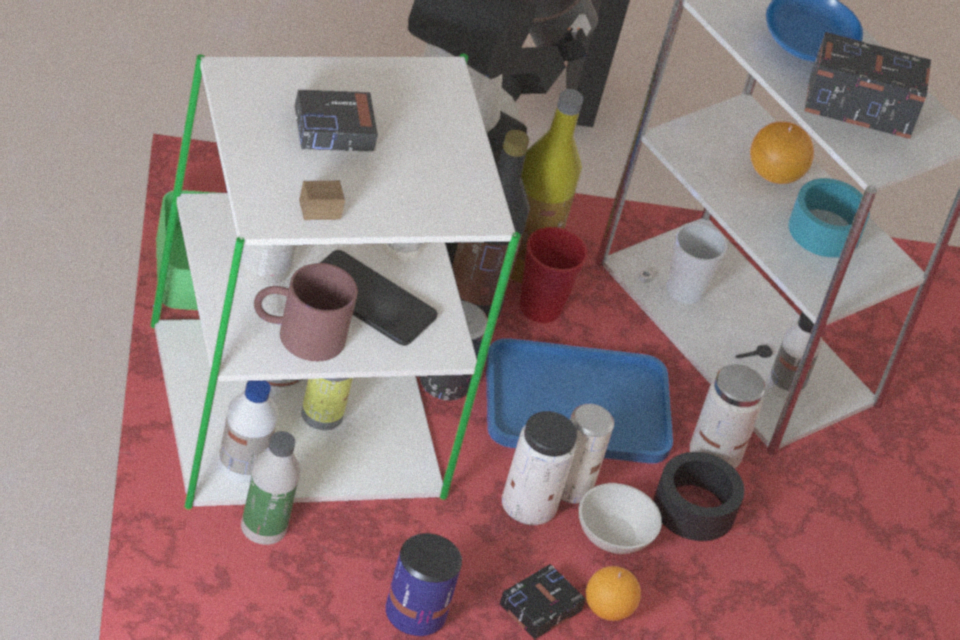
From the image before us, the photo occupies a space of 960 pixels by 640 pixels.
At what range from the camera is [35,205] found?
5.42m

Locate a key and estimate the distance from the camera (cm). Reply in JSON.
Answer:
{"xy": [758, 351], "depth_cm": 440.2}

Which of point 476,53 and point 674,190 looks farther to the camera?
point 674,190

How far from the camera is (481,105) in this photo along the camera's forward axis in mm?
4223

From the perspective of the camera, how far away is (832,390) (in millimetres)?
4383

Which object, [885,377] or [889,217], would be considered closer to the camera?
[885,377]

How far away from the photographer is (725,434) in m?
4.20

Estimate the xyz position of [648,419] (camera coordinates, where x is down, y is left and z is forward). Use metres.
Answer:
(0.127, -0.214, 4.293)

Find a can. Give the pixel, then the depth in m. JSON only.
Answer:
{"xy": [587, 450], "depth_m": 4.099}

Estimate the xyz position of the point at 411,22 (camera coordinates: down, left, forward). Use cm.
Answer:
(-36.5, 8.4, 414.1)

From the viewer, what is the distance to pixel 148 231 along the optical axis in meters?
4.36

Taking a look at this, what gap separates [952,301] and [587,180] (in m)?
1.25

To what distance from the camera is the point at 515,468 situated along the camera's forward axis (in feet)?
13.41

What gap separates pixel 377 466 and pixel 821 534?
0.56 metres

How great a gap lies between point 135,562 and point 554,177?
75.1cm

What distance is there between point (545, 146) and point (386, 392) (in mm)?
373

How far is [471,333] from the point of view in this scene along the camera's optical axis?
417.2cm

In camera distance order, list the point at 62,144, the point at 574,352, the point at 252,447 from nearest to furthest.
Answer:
the point at 252,447
the point at 574,352
the point at 62,144

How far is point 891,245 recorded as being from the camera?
4.25m
